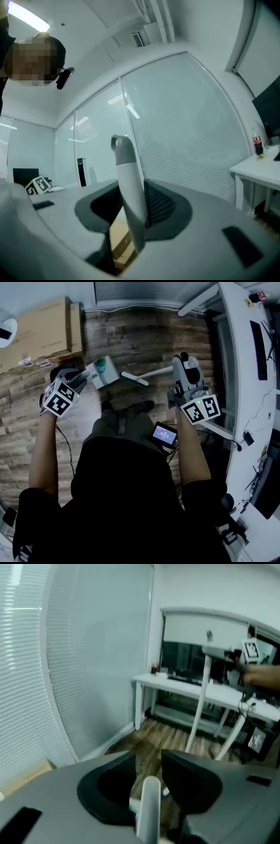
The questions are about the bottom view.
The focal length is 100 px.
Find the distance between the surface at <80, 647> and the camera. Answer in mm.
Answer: 581 mm
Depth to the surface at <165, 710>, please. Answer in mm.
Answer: 1825 mm
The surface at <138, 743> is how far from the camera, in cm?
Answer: 121.0 cm
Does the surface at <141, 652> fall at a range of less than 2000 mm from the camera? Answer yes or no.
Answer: Yes
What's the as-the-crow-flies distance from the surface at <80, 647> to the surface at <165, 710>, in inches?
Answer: 63.4 in
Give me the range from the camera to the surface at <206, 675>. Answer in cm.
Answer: 25.5 cm
